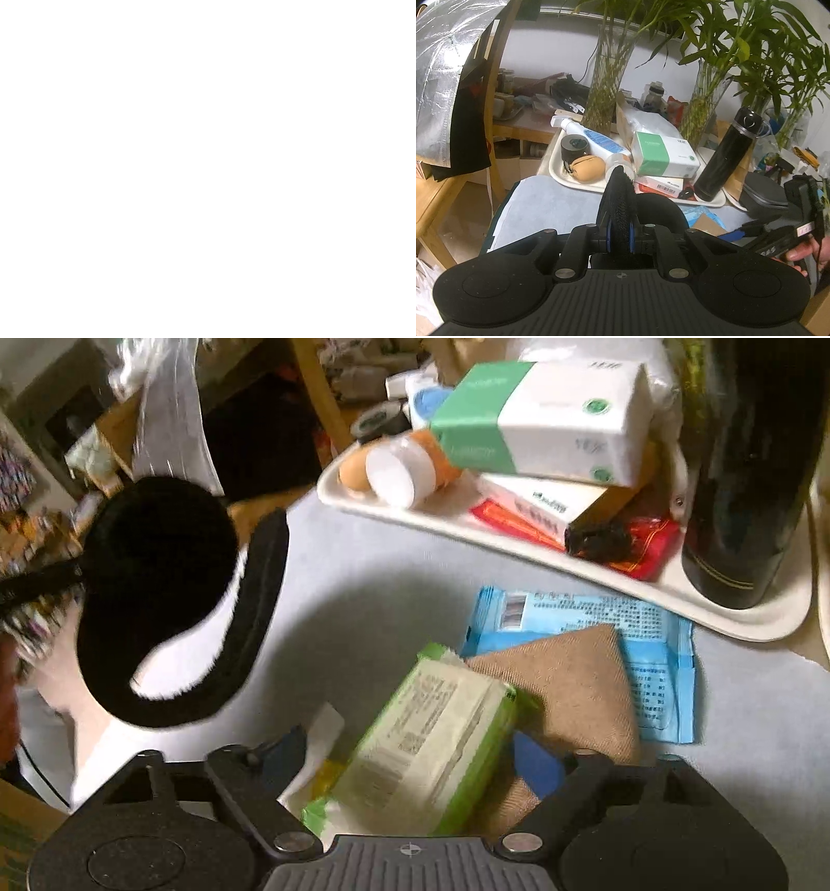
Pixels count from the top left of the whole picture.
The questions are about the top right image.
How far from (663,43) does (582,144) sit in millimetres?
330

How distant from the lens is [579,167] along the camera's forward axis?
0.341 metres

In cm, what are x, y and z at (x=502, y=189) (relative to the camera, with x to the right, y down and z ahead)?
(-45.9, 6.3, 63.5)

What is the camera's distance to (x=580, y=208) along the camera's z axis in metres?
0.313

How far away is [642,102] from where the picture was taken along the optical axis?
82.0 cm

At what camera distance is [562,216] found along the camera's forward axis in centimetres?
29.1

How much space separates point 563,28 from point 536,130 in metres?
0.551

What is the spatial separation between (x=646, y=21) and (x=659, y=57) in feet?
1.915

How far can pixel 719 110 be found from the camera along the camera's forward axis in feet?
3.168

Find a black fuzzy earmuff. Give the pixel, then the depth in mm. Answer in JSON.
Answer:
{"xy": [621, 199], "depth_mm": 134}

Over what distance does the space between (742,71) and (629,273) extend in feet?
1.684

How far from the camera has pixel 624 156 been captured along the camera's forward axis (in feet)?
1.231

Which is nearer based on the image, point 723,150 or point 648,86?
point 723,150

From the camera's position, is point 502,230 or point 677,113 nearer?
point 502,230

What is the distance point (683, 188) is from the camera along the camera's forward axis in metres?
0.406

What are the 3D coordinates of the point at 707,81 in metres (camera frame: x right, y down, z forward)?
(0.212, -0.223, 0.397)

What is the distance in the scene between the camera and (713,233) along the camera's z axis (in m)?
0.314

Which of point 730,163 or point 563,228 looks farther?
point 730,163
